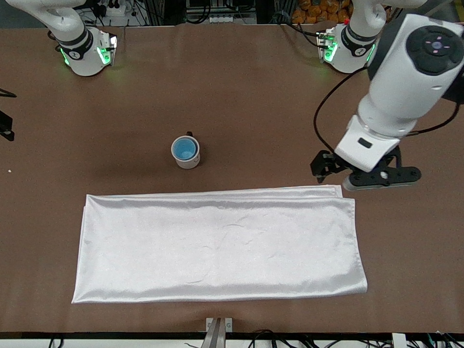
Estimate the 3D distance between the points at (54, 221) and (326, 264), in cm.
91.0
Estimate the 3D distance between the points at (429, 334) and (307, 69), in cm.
98.0
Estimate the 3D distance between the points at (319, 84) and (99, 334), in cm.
116.3
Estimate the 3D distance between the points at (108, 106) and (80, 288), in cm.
66.3
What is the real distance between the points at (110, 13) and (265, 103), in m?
1.64
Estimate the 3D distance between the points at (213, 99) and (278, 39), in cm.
39.5
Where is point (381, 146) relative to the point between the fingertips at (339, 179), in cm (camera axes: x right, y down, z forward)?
-1.7, -5.2, -20.9
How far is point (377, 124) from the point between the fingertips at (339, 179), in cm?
24.0
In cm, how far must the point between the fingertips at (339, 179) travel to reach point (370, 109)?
25.0
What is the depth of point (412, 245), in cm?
102.9
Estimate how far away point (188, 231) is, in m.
1.05
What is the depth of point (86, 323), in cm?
97.0
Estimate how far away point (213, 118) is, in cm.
120.2
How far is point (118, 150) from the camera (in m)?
1.17
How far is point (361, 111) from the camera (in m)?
0.49
